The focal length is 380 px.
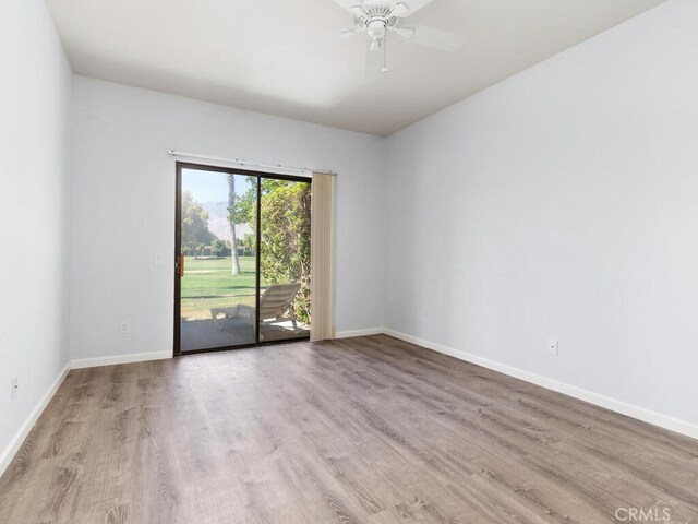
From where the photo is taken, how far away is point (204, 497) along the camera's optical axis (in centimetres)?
173

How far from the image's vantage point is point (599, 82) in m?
2.88

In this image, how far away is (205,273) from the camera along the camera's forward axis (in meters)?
4.27

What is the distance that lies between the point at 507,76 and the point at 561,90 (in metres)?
0.60

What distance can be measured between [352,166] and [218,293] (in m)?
2.41

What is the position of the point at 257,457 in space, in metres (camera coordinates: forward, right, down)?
(2.08, -0.50, 1.07)

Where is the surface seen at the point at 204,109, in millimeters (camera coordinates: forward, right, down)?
(4227, -1603, -1688)

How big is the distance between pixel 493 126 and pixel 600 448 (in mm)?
2857

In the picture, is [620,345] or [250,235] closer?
[620,345]

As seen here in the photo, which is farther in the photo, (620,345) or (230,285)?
(230,285)

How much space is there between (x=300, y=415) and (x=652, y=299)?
252 cm

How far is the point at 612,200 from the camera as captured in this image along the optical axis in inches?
110

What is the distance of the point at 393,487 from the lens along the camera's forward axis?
1823 millimetres

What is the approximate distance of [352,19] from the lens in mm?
2729

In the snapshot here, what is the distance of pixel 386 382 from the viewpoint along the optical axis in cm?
335

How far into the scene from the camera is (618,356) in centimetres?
275

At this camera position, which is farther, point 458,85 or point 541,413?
point 458,85

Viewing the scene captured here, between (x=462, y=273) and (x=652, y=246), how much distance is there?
176 centimetres

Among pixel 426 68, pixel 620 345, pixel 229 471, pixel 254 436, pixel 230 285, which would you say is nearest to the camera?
pixel 229 471

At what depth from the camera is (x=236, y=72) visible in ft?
11.6

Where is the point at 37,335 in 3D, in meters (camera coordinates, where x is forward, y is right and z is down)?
(2.55, -2.09, 0.49)

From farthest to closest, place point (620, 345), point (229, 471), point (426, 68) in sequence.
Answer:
point (426, 68) → point (620, 345) → point (229, 471)

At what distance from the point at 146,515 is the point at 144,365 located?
8.18 feet
